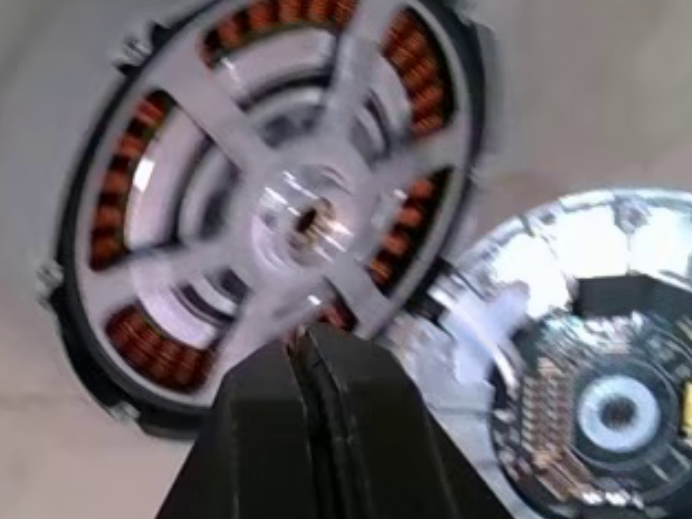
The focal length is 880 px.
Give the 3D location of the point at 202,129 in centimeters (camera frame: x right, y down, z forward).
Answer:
(-2.3, -2.1, 13.8)

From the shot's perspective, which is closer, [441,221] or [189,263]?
[189,263]

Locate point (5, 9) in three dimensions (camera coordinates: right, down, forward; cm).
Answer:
(-4.9, -3.7, 12.2)

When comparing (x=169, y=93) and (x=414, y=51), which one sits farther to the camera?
(x=414, y=51)

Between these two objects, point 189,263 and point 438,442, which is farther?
point 189,263

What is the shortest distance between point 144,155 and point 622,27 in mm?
146

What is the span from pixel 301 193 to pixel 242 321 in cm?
2.5

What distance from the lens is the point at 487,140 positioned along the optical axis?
0.577 feet

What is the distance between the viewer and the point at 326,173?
153mm

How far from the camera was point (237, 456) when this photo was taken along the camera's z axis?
6.9 centimetres

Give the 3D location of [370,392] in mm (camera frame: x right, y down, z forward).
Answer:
(2, 12, 78)

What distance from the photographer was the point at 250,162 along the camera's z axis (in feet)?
0.472

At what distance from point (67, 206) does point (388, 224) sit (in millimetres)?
60

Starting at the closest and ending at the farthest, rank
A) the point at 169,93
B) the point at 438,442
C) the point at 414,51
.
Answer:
the point at 438,442 → the point at 169,93 → the point at 414,51

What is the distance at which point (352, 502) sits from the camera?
6.6cm

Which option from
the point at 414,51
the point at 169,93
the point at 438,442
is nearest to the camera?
the point at 438,442

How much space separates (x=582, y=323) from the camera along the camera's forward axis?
16.0 cm

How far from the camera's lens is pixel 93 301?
0.138m

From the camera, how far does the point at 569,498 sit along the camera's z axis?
0.520ft

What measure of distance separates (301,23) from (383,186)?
3.5cm

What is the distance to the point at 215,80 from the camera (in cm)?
13.4

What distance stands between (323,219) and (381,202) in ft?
0.040

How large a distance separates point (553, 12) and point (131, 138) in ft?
0.399
